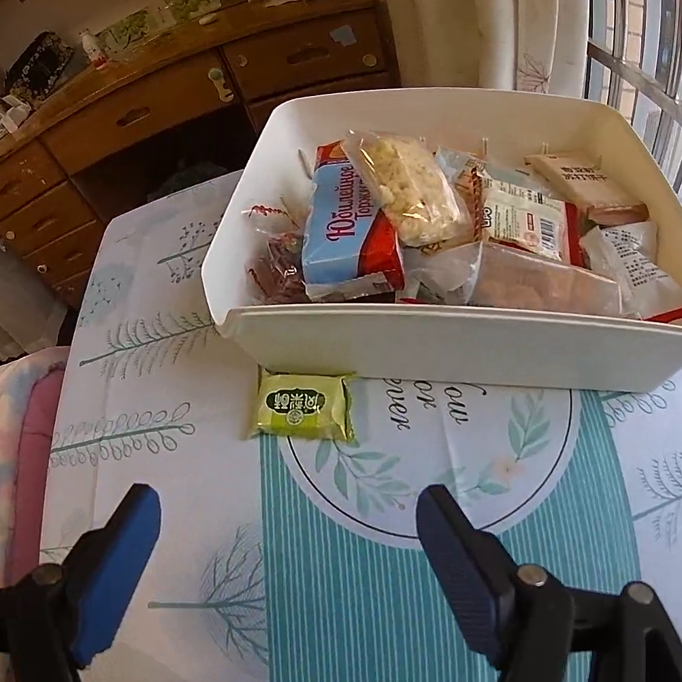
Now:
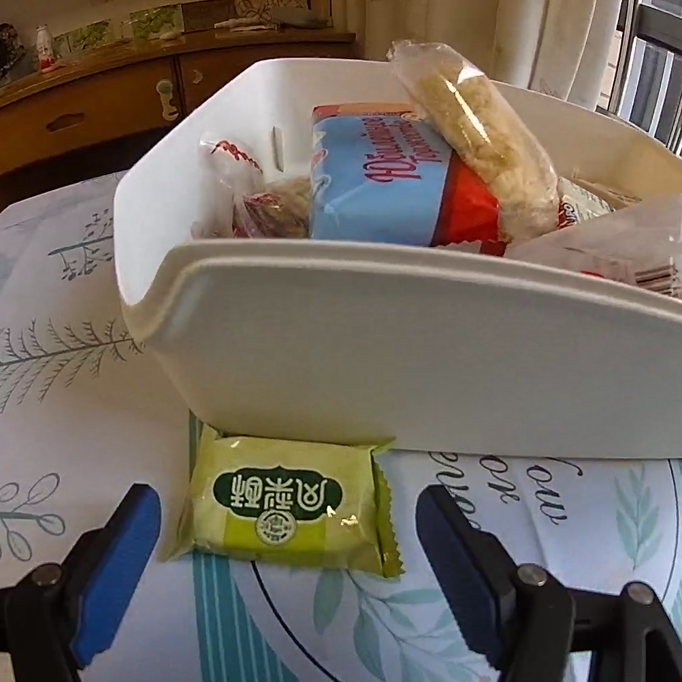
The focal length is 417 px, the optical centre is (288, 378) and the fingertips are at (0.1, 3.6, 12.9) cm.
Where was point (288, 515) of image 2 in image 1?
[300, 411]
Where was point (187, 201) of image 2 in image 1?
[238, 252]
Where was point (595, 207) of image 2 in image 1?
[517, 202]
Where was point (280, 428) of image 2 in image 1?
[299, 368]
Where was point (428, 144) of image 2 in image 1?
[369, 198]
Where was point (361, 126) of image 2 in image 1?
[337, 179]
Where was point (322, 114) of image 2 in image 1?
[321, 159]
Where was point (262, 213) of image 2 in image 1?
[282, 248]
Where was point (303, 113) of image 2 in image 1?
[315, 143]
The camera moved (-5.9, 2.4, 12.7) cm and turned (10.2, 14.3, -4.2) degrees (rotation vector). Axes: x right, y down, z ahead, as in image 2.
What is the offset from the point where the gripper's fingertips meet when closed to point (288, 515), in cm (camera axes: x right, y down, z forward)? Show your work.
Same point in image 1: (300, 411)
Lens distortion: small
With the camera's turn undone = (300, 411) rotated by (-10.2, -14.3, 4.2) degrees = (187, 487)
Disparity in x = 187 - 288 = -101 px
Pixels from centre = 187 - 288 = -101 px
Depth = (focal length * move right - pixels from centre * move ahead) / disparity = (417 * (-5.9) - (-101) * 12.7) / (-101) = (-2460.3 - (-1282.7)) / (-101) = -1177.6 / (-101) = 11.7 cm
Right of the camera ≈ 0.0 cm
Down from the camera ≈ 4.0 cm
From the fingertips = (right, down, depth) - fingertips = (0.0, 4.0, 11.7) - (0.1, 3.6, 12.9) = (-0.1, 0.4, -1.2) cm
Between the fingers? yes
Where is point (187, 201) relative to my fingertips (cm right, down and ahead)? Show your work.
Same point in image 1: (238, 252)
Lens distortion: significant, but it mostly cancels in the depth
With the camera's turn undone = (238, 252) rotated by (-10.2, -14.3, 4.2) degrees = (138, 318)
Disparity in y = 318 - 201 = 117 px
Pixels from centre = 318 - 378 = -60 px
Depth = (focal length * move down - pixels from centre * move ahead) / disparity = (417 * 2.4 - (-60) * 12.7) / 117 = (1000.8 - (-762)) / 117 = 1762.8 / 117 = 15.1 cm
Right of the camera ≈ -4.0 cm
Down from the camera ≈ -7.0 cm
From the fingertips = (right, down, depth) - fingertips = (-4.0, -7.0, 15.1) - (0.1, 3.6, 12.9) = (-4.1, -10.6, 2.2) cm
Between the fingers? no
